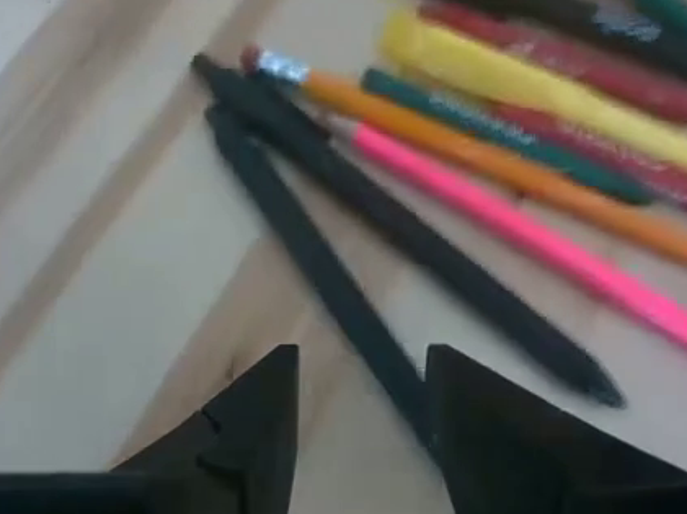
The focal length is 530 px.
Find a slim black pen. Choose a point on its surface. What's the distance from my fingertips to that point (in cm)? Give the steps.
Where the fingertips would meet: at (365, 365), depth ≈ 10.9 cm
Slim black pen: at (622, 31), depth ≈ 15.6 cm
Ahead = object depth - fingertip depth = 15.6 - 10.9 = 4.7 cm
Right of the fingertips ≈ 8.1 cm
Down from the fingertips ≈ -9.1 cm
Total distance = √(ahead² + right² + down²) = √(4.7² + 8.1² + (-9.1)²) = 13.1 cm
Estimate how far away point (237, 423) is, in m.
0.071
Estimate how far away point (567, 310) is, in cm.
14.4
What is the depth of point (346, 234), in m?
0.145
